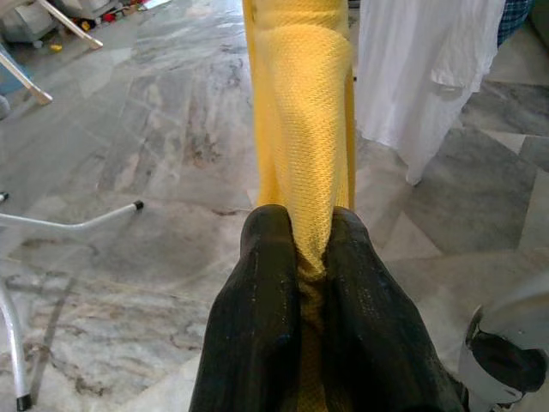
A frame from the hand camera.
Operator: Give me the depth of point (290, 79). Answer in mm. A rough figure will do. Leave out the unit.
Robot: 88
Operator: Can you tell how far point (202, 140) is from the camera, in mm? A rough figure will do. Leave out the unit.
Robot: 1279
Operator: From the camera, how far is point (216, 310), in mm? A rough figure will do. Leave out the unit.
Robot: 63
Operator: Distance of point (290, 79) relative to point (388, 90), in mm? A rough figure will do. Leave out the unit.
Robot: 1073
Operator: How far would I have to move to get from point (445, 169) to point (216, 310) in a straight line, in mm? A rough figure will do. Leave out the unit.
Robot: 1186
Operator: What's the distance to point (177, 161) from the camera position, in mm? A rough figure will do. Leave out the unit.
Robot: 1216
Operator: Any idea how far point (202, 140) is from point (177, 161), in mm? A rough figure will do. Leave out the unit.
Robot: 132
